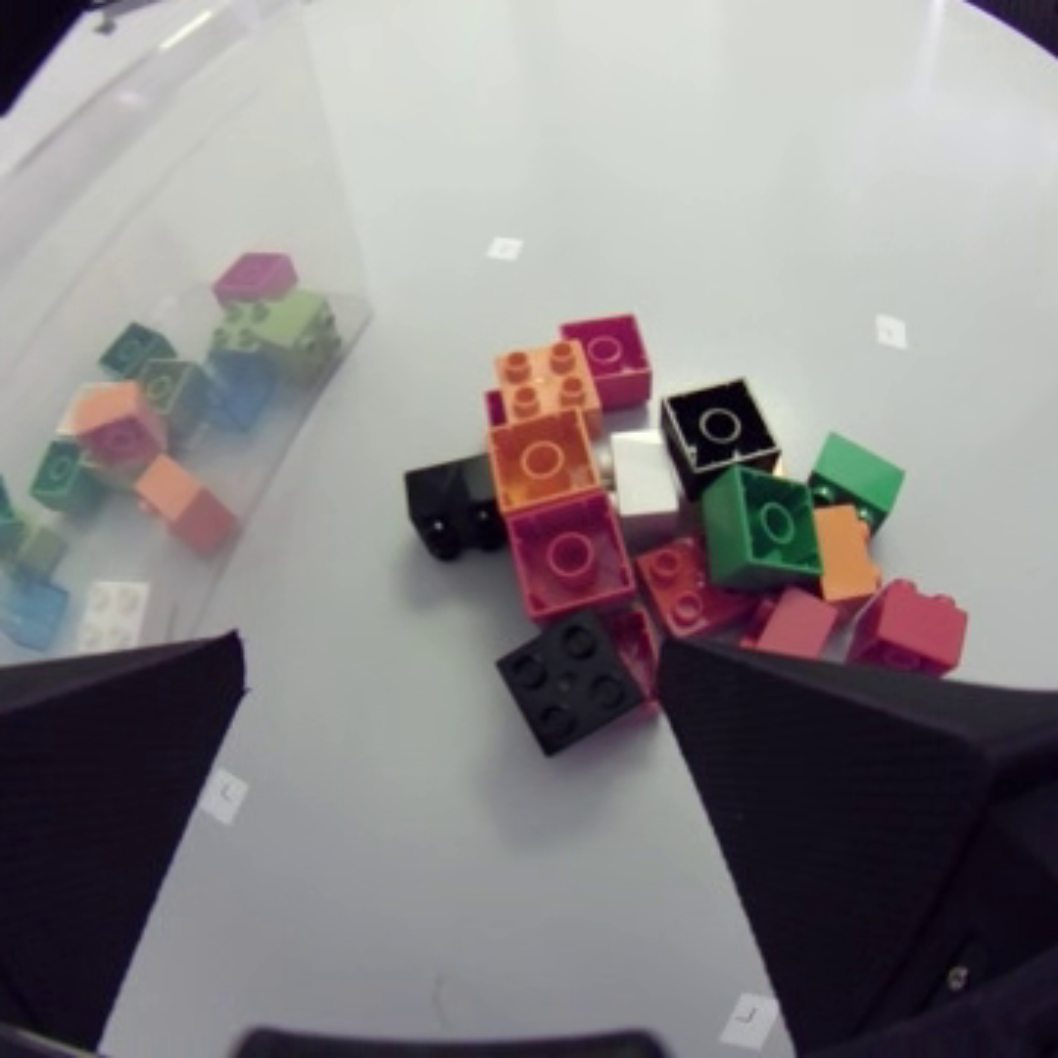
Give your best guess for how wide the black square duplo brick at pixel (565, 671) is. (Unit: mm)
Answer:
30 mm.
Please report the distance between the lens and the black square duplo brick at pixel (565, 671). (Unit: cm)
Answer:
17.3 cm.
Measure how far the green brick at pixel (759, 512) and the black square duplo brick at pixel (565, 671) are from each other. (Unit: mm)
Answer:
75 mm.
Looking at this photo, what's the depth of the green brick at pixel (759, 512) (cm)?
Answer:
18.3 cm.
